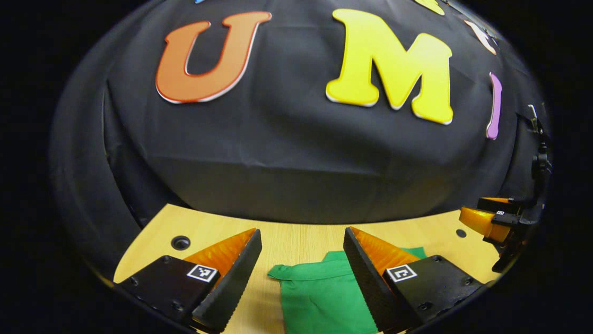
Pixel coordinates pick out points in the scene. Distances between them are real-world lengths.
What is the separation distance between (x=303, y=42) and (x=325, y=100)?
0.146m

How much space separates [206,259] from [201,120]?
12.48 inches

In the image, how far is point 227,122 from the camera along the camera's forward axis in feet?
1.019

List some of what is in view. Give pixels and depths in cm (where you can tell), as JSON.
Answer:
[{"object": "folded green shirt", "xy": [321, 302]}, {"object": "wooden table", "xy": [297, 241], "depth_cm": 35.3}]

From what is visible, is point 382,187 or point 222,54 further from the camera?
point 382,187

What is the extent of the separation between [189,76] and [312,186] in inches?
15.48

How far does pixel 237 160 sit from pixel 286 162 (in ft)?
0.337

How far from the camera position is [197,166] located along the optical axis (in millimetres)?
347

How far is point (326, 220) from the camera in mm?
412

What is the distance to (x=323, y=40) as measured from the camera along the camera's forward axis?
24.1 cm

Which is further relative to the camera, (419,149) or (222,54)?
(419,149)

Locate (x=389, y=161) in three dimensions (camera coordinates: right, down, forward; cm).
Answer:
(20.2, -1.3, 33.2)

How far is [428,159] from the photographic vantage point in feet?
1.066

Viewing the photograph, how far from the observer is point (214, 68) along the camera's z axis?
10.28 inches

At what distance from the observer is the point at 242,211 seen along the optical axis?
0.403 metres

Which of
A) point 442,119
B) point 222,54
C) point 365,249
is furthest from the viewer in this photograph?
point 442,119

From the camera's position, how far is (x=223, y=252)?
0.317ft

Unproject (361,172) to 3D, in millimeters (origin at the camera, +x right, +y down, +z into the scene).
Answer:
(140, 15, 347)
